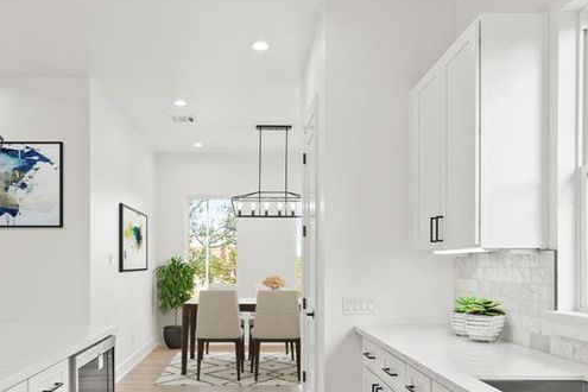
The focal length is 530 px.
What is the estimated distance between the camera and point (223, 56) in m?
4.48

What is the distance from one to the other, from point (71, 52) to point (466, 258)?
3383mm

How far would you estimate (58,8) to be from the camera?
3.54 m

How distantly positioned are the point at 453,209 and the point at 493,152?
35 cm

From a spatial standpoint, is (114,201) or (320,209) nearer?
(320,209)

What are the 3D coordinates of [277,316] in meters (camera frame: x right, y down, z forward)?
(-0.19, 1.32, 5.63)

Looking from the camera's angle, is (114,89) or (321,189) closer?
(321,189)

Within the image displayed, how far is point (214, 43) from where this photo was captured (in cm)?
420

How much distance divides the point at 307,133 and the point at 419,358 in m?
2.56

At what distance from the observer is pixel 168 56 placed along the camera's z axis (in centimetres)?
442

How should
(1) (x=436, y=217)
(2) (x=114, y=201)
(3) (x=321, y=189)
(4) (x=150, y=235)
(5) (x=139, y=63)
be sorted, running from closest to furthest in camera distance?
(1) (x=436, y=217) → (3) (x=321, y=189) → (5) (x=139, y=63) → (2) (x=114, y=201) → (4) (x=150, y=235)

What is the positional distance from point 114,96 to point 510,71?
4.02 m

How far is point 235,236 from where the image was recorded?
27.2 feet

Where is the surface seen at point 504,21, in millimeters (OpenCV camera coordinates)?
(942, -778, 2619)

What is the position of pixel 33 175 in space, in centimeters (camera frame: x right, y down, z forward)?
(-239, -19, 466)

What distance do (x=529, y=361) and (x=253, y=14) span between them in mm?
2745

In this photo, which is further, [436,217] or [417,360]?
[436,217]

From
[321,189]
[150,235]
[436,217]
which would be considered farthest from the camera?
[150,235]

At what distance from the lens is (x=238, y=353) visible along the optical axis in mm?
5563

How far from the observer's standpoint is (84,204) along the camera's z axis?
4.70 meters

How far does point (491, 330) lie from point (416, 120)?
4.44 ft

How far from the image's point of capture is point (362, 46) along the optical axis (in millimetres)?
3532

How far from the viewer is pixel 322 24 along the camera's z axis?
3.62m
